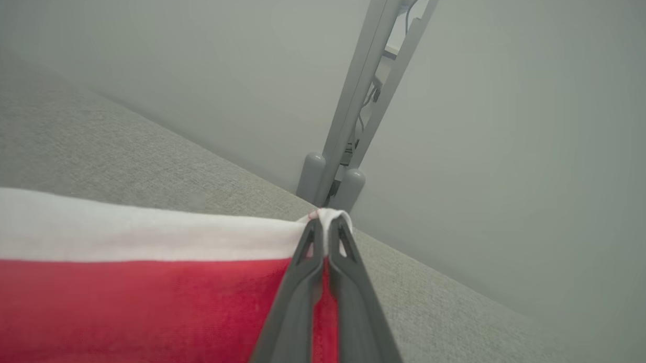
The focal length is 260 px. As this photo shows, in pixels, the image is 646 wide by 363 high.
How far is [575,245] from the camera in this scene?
0.344m

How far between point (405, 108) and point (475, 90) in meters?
0.083

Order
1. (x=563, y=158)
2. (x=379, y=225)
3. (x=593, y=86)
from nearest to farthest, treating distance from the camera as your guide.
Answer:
1. (x=593, y=86)
2. (x=563, y=158)
3. (x=379, y=225)

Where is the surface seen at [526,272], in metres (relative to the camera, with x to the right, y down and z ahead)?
(0.317, 0.142, 0.393)

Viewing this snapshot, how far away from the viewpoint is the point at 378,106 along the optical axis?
0.361m

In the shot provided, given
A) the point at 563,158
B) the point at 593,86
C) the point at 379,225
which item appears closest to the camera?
the point at 593,86

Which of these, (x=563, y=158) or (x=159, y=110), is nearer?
(x=563, y=158)

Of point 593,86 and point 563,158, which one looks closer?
point 593,86

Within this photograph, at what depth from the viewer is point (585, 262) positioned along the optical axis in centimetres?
34.9

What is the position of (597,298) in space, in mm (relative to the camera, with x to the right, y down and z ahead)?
(411, 176, 365)

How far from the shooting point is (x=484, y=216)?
0.376m

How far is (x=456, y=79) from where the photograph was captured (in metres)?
0.310

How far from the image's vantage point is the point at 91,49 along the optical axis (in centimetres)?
47.8

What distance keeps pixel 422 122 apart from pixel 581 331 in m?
0.447

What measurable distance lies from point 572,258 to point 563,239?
3.5cm

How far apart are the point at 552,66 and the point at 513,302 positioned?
0.375 m

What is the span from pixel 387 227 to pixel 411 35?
0.976ft

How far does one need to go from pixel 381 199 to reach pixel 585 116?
27.0 centimetres

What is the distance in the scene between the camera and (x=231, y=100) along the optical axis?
0.434 m

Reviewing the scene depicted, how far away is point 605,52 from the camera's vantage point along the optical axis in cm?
24.4

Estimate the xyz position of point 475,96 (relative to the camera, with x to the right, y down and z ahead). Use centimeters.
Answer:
(18.6, -10.4, 31.0)

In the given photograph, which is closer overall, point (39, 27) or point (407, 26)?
point (407, 26)

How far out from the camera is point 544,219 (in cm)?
34.4
